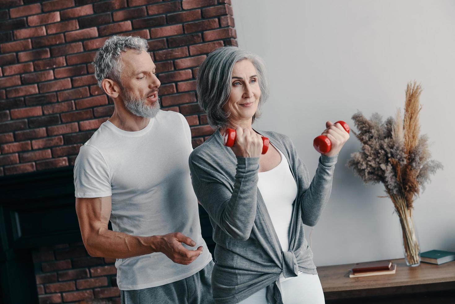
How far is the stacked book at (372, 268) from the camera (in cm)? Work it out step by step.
Endpoints: (351, 271), (396, 267)
True size ≈ 25.4 cm
Size in pixels = √((396 - 351)² + (271 - 267)²) = 45 px
Focal length ≈ 440 px
Depth = focal length · true size / size in pixels = 440 · 25.4 / 45 = 248.4 cm
